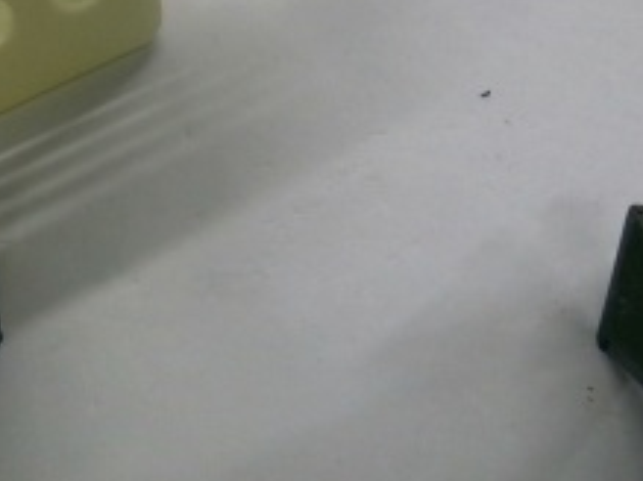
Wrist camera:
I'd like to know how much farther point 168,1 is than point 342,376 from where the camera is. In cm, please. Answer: 2.6cm
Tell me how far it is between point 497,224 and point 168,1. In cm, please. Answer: 7.4cm
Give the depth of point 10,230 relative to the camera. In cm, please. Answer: 9.8cm
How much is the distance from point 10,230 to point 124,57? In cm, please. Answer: 3.8cm
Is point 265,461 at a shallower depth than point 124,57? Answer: yes
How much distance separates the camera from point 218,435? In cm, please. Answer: 8.9cm
